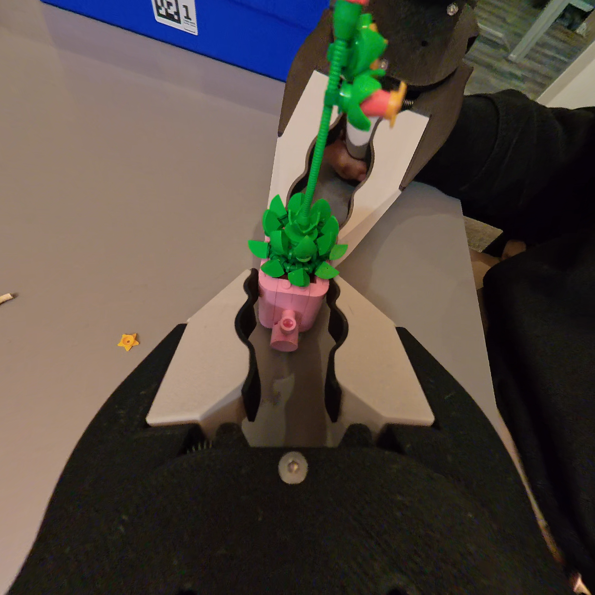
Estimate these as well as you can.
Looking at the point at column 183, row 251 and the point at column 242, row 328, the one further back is the point at column 183, row 251.
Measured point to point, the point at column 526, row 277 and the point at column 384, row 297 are 12.6 cm apart.
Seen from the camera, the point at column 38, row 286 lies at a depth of 14.5 cm.
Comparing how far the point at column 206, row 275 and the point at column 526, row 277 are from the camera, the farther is the point at column 526, row 277.
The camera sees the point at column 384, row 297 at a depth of 20.0 cm.
